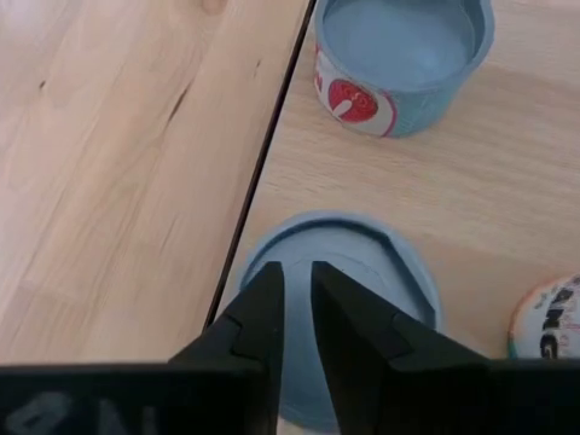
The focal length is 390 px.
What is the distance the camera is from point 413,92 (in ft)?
0.463

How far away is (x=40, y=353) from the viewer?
18.0 cm

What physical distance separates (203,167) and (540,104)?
0.527ft

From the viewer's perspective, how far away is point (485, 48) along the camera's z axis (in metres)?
0.145

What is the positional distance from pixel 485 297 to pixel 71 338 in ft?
0.605

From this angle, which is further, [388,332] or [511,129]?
[511,129]

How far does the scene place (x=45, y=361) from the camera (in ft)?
0.587

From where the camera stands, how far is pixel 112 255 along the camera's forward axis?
7.64 inches

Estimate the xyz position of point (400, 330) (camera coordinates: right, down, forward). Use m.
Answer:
(0.019, 0.019, 0.067)

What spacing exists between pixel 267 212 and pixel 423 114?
73 millimetres

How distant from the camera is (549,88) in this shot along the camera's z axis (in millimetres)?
177

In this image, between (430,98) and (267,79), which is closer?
(430,98)

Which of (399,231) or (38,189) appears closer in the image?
(399,231)

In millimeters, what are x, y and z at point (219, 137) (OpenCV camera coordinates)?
(-40, -45, 213)

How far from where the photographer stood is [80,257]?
0.635 feet

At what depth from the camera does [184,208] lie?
20.1 cm

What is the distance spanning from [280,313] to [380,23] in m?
0.132
